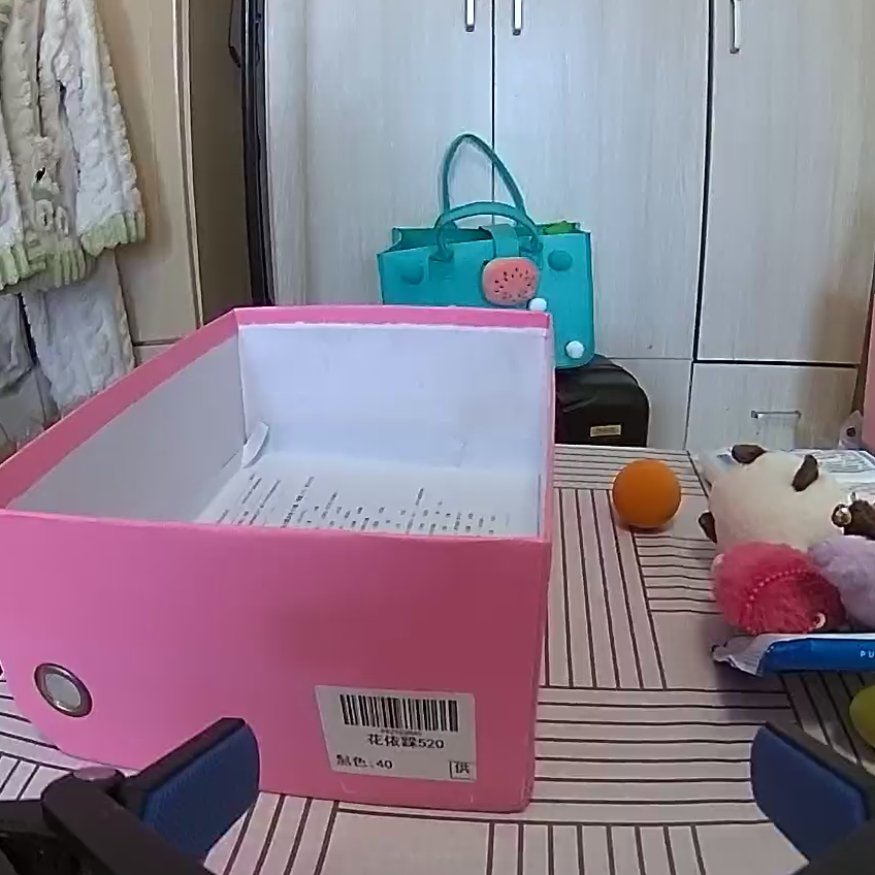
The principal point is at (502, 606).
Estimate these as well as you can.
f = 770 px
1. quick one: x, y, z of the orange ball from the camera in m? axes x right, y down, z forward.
(0.084, -0.029, 0.431)
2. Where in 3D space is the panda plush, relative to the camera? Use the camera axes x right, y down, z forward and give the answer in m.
(0.133, -0.022, 0.353)
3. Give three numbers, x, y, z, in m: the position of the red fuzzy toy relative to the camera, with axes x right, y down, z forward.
(0.106, 0.014, 0.291)
